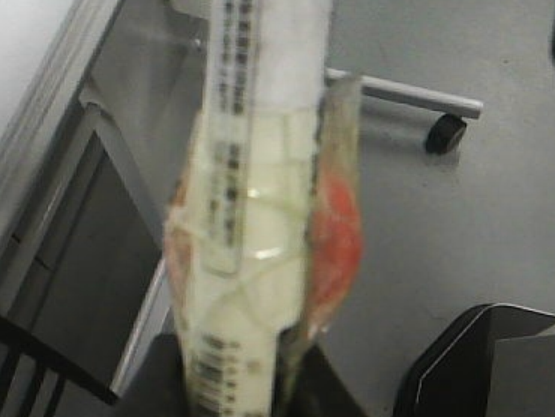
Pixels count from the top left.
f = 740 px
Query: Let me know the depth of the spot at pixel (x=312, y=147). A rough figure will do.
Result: 9 centimetres
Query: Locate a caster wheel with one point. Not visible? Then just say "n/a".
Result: (x=446, y=128)
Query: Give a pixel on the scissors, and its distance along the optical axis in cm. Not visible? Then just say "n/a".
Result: n/a
